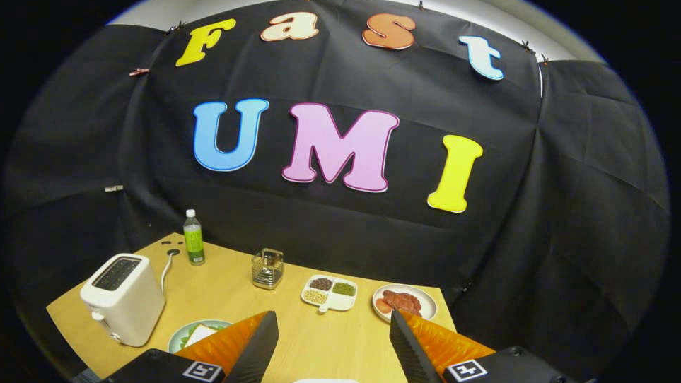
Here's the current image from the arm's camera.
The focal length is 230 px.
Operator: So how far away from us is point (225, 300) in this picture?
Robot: Roughly 498 millimetres from the viewpoint.
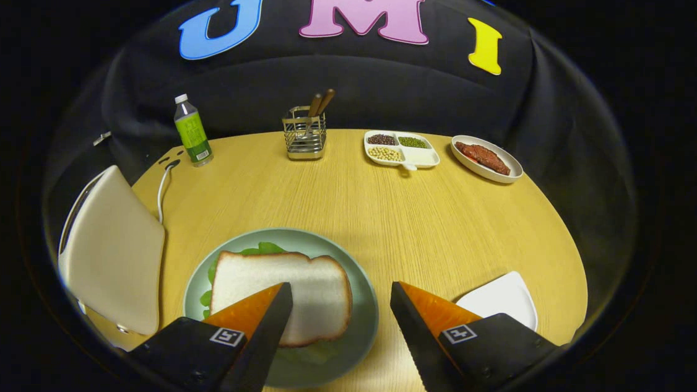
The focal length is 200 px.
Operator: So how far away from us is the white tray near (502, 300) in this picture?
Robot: Roughly 159 millimetres from the viewpoint.
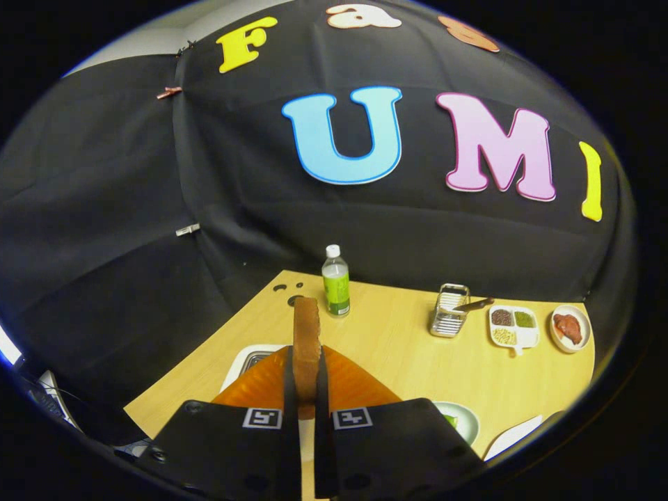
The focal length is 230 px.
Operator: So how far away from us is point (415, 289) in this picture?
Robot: Roughly 692 millimetres from the viewpoint.
